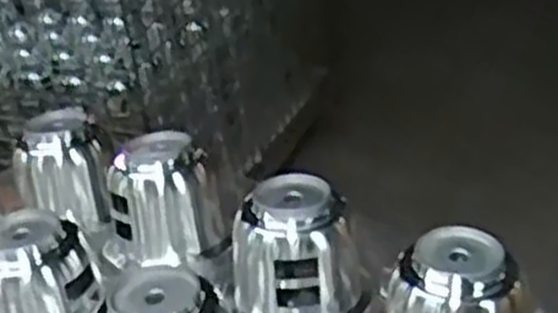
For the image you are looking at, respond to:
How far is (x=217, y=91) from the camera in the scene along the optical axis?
2.37 meters

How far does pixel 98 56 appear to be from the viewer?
2.18 m

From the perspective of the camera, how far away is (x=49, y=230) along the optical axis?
20.64 inches

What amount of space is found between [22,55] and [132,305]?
1911 mm

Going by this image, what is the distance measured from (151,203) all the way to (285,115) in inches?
83.66

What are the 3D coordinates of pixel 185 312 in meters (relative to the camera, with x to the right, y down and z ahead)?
(-0.046, 0.076, 0.443)

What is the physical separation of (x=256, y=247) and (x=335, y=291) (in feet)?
0.17

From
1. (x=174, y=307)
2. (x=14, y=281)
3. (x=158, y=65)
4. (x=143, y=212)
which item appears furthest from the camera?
(x=158, y=65)

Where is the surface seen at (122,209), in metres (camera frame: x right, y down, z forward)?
(-0.101, 0.034, 0.586)

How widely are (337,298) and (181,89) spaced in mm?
1834

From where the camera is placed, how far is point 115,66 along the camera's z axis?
6.991 feet

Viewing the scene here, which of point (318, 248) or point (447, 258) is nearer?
point (447, 258)

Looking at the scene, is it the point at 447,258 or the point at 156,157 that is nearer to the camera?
the point at 447,258

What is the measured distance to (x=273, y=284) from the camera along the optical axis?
1.671 ft

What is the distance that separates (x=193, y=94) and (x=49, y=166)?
65.98 inches

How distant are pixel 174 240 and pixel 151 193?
1.41 inches

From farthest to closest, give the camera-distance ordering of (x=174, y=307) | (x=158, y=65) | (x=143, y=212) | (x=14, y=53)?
(x=14, y=53) > (x=158, y=65) > (x=143, y=212) > (x=174, y=307)

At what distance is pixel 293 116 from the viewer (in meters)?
2.71

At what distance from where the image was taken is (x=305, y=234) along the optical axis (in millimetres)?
510

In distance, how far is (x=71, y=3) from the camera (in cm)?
269.6

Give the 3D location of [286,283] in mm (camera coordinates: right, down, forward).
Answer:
(5, 72, 511)

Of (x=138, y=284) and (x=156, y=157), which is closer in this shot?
(x=138, y=284)

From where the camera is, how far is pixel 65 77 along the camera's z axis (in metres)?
2.07
